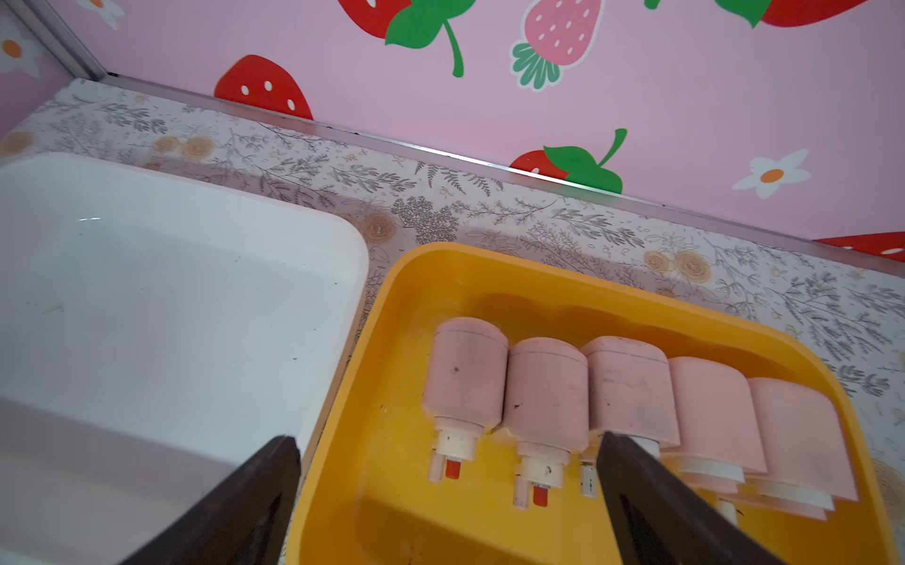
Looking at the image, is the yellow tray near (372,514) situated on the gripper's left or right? left
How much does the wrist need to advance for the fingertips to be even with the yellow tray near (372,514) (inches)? approx. 3.0 inches
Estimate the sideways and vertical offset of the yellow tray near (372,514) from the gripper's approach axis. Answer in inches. left by 2.3 inches and down by 6.7 inches
